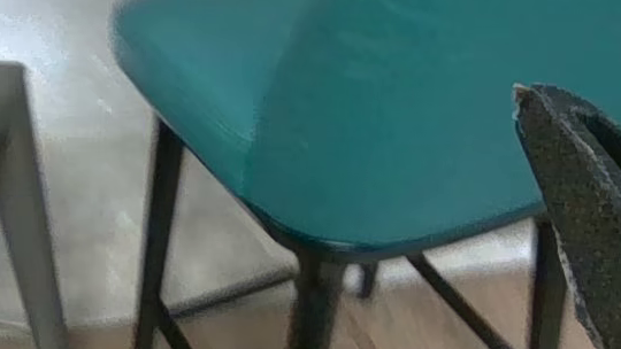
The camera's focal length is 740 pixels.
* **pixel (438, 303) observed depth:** 49 in.
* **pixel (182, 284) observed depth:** 48 in.
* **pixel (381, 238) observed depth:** 21 in.
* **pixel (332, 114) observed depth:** 18 in.
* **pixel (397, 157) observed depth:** 18 in.
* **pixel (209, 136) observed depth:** 22 in.
